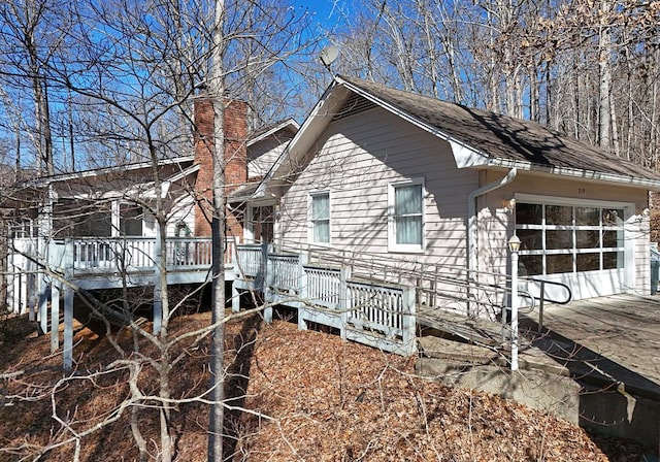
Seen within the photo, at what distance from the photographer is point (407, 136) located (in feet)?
30.0

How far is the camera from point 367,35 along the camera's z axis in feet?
75.9

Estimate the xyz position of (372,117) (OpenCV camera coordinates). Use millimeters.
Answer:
(991, -2640, 10031)

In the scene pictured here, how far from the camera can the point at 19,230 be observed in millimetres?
8094

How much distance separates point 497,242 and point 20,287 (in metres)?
15.2

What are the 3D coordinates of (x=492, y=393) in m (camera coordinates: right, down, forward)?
(2.03, 2.03, 5.42)

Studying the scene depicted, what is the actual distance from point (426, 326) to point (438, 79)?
19643mm

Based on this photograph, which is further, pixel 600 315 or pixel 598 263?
pixel 598 263

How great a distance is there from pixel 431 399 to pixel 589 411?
177cm

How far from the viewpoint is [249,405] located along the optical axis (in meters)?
6.88

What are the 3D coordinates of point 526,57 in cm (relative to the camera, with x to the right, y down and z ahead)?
(317, -281, 700)

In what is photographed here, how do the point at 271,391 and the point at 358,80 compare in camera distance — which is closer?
the point at 271,391

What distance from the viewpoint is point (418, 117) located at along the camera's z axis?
8352 millimetres

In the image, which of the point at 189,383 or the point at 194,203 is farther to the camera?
the point at 189,383

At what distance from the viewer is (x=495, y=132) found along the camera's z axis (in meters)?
9.18

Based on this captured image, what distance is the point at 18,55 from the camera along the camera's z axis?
156 inches

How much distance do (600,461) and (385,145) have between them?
23.1 ft

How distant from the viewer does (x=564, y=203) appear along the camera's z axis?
9.32 metres

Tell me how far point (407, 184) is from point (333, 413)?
502 centimetres

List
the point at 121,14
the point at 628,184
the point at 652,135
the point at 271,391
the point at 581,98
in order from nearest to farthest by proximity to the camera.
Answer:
the point at 121,14, the point at 271,391, the point at 628,184, the point at 652,135, the point at 581,98

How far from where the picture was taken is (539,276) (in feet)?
28.8

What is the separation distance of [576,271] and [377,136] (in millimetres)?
5367

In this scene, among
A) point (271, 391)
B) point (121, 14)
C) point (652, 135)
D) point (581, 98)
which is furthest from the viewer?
point (581, 98)
